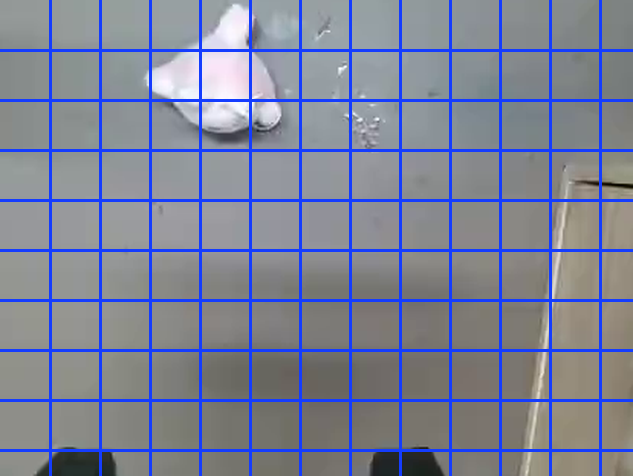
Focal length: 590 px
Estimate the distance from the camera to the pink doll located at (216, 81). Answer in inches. The pink doll located at (216, 81) appears at a camera distance of 17.8 inches.
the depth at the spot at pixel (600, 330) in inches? The estimated depth of the spot at pixel (600, 330) from the camera is 18.4 inches.
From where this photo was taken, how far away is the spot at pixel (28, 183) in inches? From where the picture was taken, the spot at pixel (28, 183) is about 20.4 inches away.
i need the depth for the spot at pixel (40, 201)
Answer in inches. By my estimate, the spot at pixel (40, 201) is 20.4 inches from the camera.
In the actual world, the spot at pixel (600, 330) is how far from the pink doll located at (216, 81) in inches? Straight-line distance, the spot at pixel (600, 330) to the pink doll located at (216, 81): 13.9 inches.
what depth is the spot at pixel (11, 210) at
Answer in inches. From the viewpoint of this photo, the spot at pixel (11, 210) is 20.4 inches away.
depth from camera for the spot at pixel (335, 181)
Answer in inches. The depth of the spot at pixel (335, 181) is 21.0 inches.
